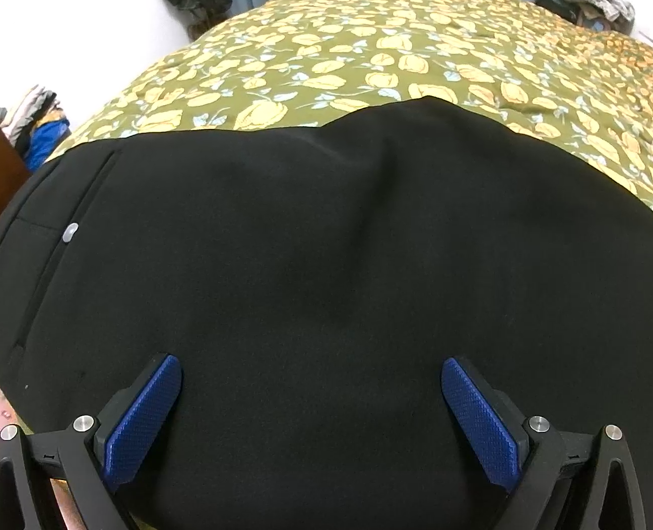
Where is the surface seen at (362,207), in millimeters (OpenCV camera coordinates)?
(15, -24, 130)

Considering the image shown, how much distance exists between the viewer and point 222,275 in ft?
0.376

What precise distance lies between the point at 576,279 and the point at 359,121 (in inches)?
5.48

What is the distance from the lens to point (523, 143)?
138 mm

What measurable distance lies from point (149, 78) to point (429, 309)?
1.812 feet

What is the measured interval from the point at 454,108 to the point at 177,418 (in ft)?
0.681

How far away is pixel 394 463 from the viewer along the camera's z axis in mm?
80

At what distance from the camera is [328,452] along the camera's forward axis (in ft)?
0.271

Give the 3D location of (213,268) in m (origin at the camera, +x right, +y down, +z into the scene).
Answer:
(-0.044, 0.001, 0.116)

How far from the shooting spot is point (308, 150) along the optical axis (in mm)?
146

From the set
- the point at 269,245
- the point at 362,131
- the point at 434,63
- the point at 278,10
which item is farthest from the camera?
the point at 278,10

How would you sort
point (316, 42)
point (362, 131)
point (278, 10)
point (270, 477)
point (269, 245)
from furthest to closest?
point (278, 10), point (316, 42), point (362, 131), point (269, 245), point (270, 477)

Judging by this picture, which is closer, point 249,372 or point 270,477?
point 270,477

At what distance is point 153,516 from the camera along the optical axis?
63 mm

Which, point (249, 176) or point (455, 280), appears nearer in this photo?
point (455, 280)

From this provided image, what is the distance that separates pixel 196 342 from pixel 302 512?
6.9 centimetres

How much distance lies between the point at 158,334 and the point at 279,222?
6.6 centimetres

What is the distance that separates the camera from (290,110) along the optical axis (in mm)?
233

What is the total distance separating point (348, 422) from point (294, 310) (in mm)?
43

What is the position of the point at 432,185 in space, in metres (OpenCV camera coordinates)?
(0.050, -0.038, 0.139)

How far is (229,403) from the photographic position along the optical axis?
3.58 inches

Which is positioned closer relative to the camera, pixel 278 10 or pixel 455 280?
pixel 455 280

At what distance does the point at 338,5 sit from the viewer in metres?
0.540
